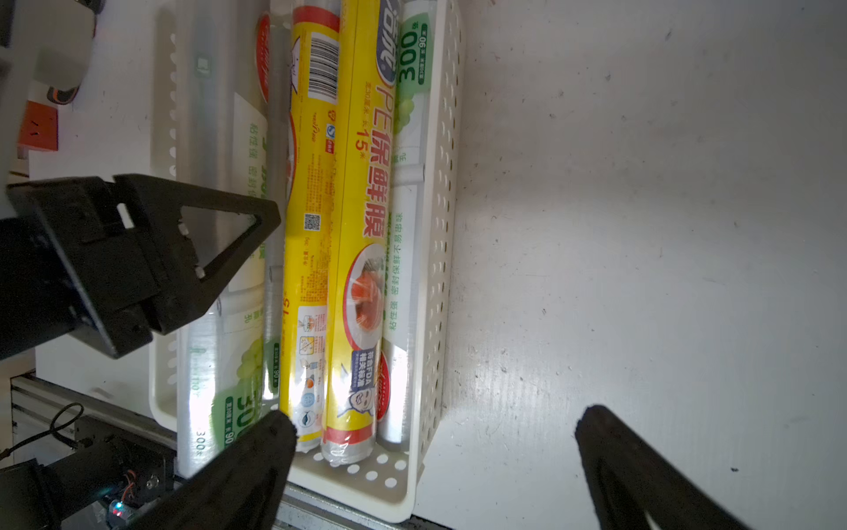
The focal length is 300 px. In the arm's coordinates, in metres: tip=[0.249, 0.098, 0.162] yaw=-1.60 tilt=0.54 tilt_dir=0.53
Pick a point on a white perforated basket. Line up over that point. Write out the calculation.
White perforated basket: pixel (375, 484)
Going straight down, the gripper lands at: (491, 326)
Gap right in the image ≈ -0.070 m
Gap up in the image ≈ -0.092 m
Image right, in the arm's axes = (cos(yaw), sin(yaw)) = (cos(-1.60), sin(-1.60)) = (-0.029, -1.000)
Image up, in the arm's axes = (-sin(yaw), cos(yaw)) = (1.000, -0.029)
Move = gap right * image right + gap up * image up = -0.070 * (-0.029, -1.000) + (-0.092) * (1.000, -0.029) = (-0.090, 0.073) m
Target = tip + move = (0.249, 0.098) + (-0.090, 0.073) = (0.159, 0.171) m
Distance to move = sqrt((-0.090)^2 + 0.073^2) = 0.116 m
Lined up to begin with (within 0.02 m)? 0.116 >= 0.02, so no
